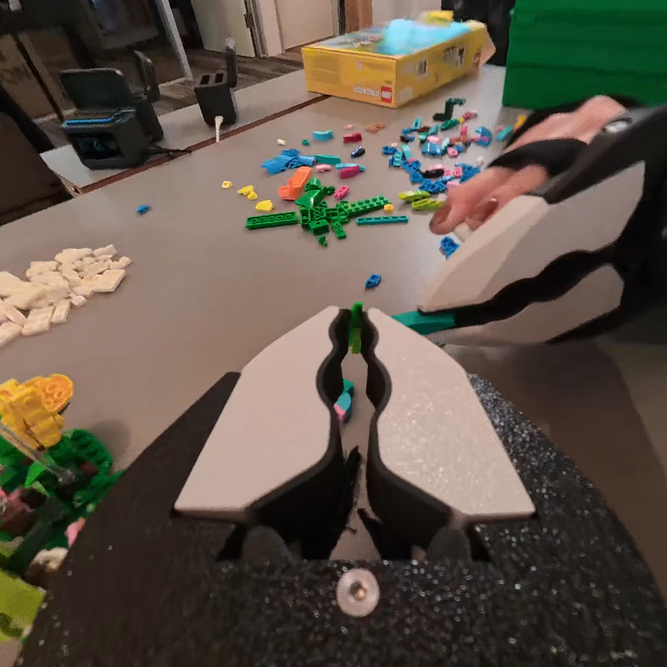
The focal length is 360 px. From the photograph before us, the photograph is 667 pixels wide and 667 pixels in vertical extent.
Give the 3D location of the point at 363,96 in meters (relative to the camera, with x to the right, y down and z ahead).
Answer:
(0.049, -0.367, 0.571)

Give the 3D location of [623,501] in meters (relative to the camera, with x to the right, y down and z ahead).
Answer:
(0.136, 0.079, 0.160)

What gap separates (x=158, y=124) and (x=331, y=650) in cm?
62.0

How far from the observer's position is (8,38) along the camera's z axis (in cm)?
275.5

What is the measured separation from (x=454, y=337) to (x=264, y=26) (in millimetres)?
4990

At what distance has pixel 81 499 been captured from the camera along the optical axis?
17.6 cm

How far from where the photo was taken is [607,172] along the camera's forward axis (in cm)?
12.1

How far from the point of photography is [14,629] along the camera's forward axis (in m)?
0.130

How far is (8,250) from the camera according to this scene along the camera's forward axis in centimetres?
35.7

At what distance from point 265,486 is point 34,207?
57.9cm

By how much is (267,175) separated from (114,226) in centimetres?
16.8

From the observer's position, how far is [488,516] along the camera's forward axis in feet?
0.200

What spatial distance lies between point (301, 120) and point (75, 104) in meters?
0.280

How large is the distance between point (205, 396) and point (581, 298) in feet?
0.489

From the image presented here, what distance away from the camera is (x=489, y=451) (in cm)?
7.2

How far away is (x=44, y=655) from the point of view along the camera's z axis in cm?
4.8

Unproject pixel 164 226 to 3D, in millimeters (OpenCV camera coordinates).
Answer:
(-163, -103, 367)

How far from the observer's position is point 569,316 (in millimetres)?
149
